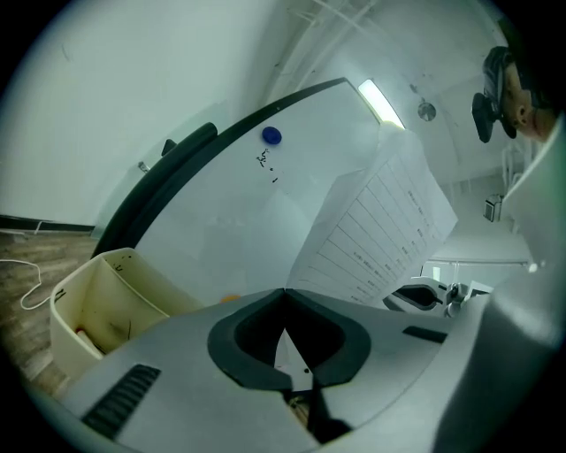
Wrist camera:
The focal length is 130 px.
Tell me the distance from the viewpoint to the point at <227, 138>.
5.7 inches

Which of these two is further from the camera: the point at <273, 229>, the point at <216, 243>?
the point at <273, 229>

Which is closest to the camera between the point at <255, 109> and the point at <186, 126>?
the point at <186, 126>

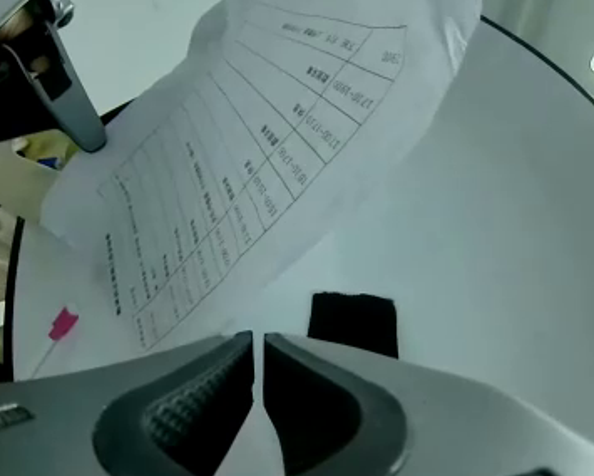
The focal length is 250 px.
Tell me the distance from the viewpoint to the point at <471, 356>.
6.0 inches

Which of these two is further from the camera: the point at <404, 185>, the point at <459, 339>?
the point at <404, 185>

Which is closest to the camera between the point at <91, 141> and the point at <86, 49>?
the point at <91, 141>

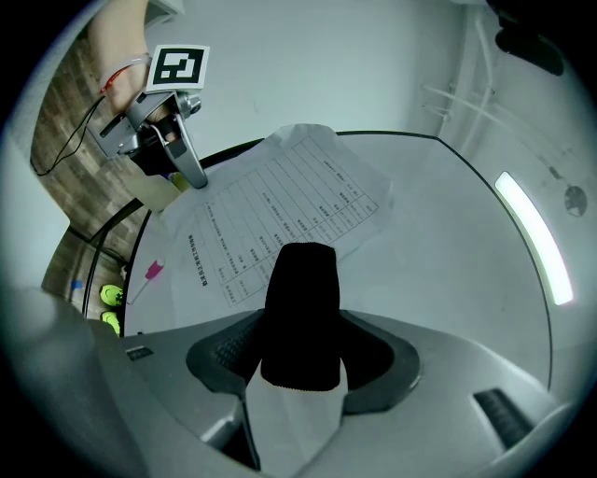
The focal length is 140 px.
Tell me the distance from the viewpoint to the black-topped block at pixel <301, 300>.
4.2 inches

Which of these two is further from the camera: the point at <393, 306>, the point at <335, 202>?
the point at <335, 202>

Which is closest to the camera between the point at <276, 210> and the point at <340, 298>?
the point at <340, 298>

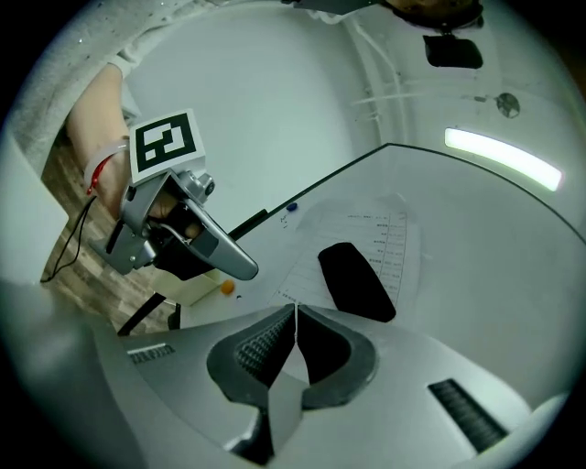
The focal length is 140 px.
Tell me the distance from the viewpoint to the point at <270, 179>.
59.9 inches

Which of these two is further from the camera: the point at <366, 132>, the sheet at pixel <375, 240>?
the point at <366, 132>

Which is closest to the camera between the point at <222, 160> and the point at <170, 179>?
the point at <170, 179>

